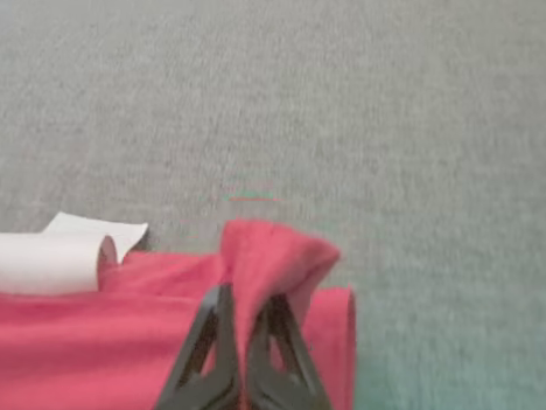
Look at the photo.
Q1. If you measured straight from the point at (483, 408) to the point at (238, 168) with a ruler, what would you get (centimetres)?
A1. 9.3 cm

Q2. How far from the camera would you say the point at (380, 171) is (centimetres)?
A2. 16.9 cm

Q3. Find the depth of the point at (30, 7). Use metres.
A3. 0.278 m

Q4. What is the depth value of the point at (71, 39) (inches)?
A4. 9.6 in

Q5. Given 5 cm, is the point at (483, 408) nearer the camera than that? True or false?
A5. false

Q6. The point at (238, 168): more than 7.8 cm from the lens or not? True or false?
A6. true

